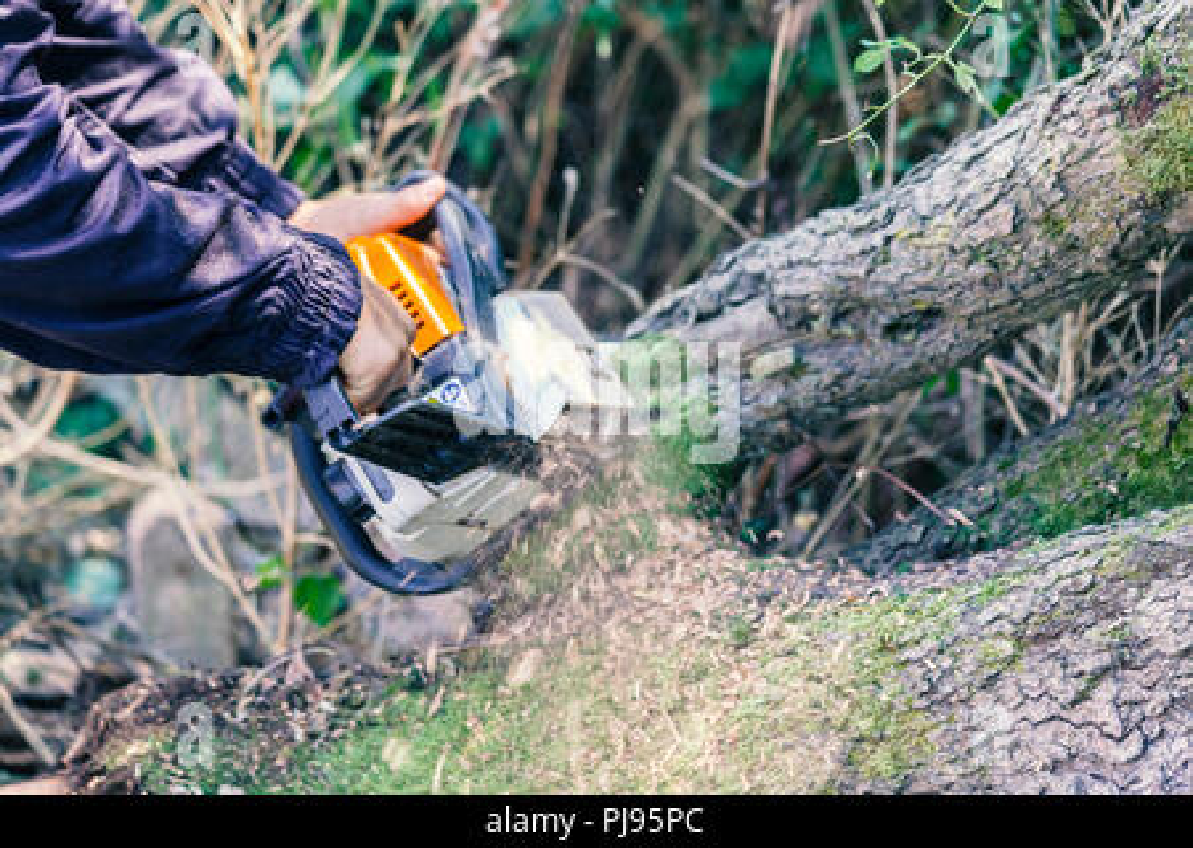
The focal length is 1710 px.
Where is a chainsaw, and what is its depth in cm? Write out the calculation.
Pixel: (446, 406)
Edges: (377, 581), (499, 247)
Apparent size = sqrt((499 - 377)^2 + (581 - 247)^2) = 356 px
Physical size: about 25.0 cm
Distance from the camera = focal length * physical size / apparent size = 1710 * 25.0 / 356 = 120.1 cm
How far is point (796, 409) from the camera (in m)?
1.26
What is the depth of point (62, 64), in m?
1.21
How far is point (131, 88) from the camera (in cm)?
123.2
